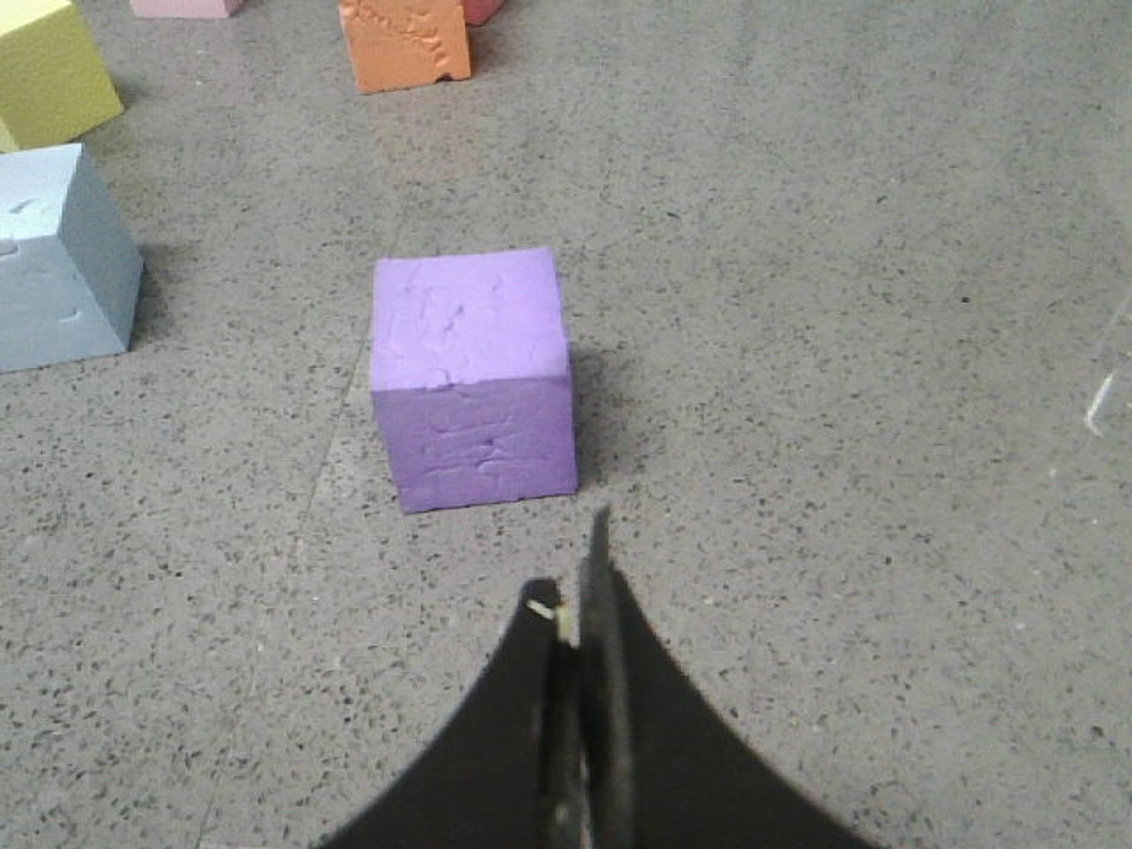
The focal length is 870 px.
<question>Along the image's horizontal, which way should someone push the blue block at column 68, row 252 to move it toward the purple cube at column 469, row 367, right or left?</question>
<answer>Right</answer>
<question>A bar sliding in from the right side of the image would reach which one last, the blue block at column 68, row 252 or the purple cube at column 469, row 367?</question>
<answer>The blue block</answer>
